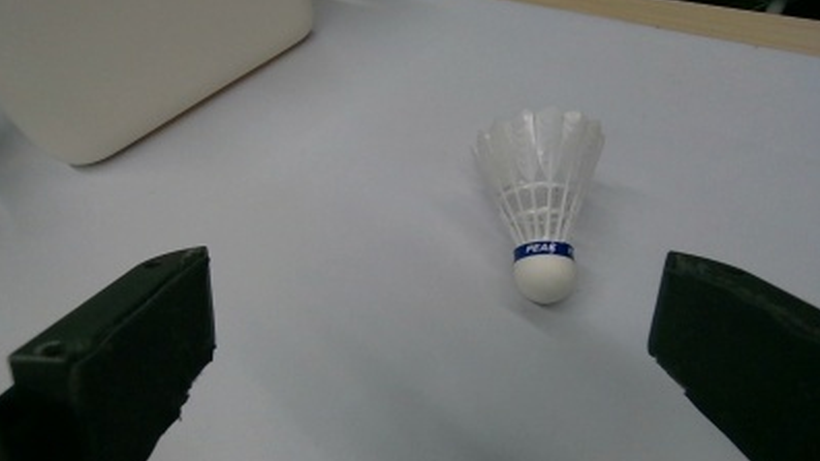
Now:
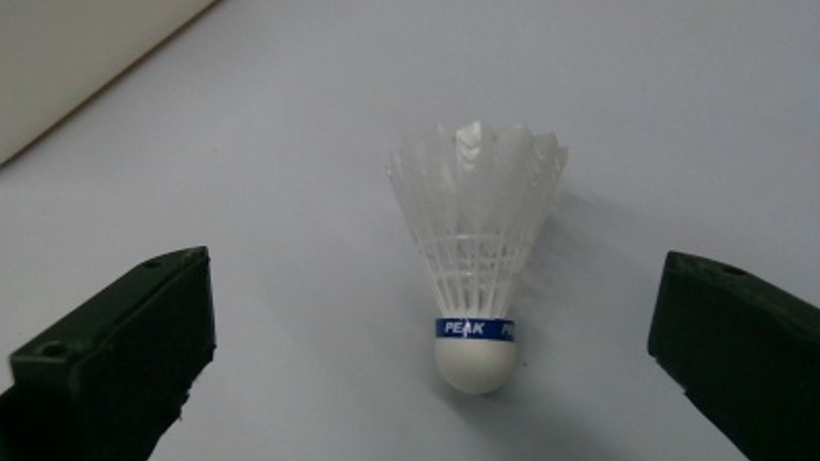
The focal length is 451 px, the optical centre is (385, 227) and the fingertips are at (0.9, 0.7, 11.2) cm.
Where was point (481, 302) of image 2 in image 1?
[552, 231]
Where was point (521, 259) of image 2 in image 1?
[578, 207]
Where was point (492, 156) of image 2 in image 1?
[561, 129]
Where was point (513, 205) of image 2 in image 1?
[574, 165]
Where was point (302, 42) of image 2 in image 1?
[372, 76]
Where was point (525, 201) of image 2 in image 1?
[582, 163]
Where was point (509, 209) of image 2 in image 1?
[571, 167]
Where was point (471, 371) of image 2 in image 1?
[545, 280]
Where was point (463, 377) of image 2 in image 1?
[537, 286]
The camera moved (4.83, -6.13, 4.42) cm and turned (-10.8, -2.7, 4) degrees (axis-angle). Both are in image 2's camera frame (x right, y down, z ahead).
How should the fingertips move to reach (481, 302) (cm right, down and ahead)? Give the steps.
In image 1: (552, 231)
Lens distortion: small
Without the rotation = (552, 231) rotated by (10.8, 2.7, -4) degrees = (577, 131)
Shift in y = 131 - 302 = -171 px
Pixels from centre = 131 - 227 = -96 px
Depth = (focal length × move down - pixels from centre × move ahead) / shift = (451 × (-6.13) - (-96) × 4.42) / (-171) = (-2764.63 - (-424.32)) / (-171) = -2340.31 / (-171) = 13.7 cm
Right of the camera = (x - centre x) × depth / focal length = (481 - 385) × 13.7 / 451 = 2.9 cm
Down from the camera = (y - centre y) × depth / focal length = (302 - 227) × 13.7 / 451 = 2.3 cm
From the fingertips = (right, down, depth) - fingertips = (2.9, 2.3, 13.7) - (0.9, 0.7, 11.2) = (2.0, 1.6, 2.5) cm
Between the fingers? no
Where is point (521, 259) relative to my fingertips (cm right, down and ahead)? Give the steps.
In image 1: (578, 207)
Lens distortion: small
Without the rotation = (578, 207) rotated by (10.8, 2.7, -4) degrees = (605, 104)
Shift in y = 104 - 259 = -155 px
Pixels from centre = 104 - 227 = -123 px
Depth = (focal length × move down - pixels from centre × move ahead) / shift = (451 × (-6.13) - (-123) × 4.42) / (-155) = (-2764.63 - (-543.66)) / (-155) = -2220.97 / (-155) = 14.3 cm
Right of the camera = (x - centre x) × depth / focal length = (521 - 385) × 14.3 / 451 = 4.3 cm
Down from the camera = (y - centre y) × depth / focal length = (259 - 227) × 14.3 / 451 = 1.0 cm
From the fingertips = (right, down, depth) - fingertips = (4.3, 1.0, 14.3) - (0.9, 0.7, 11.2) = (3.4, 0.3, 3.1) cm
Between the fingers? no
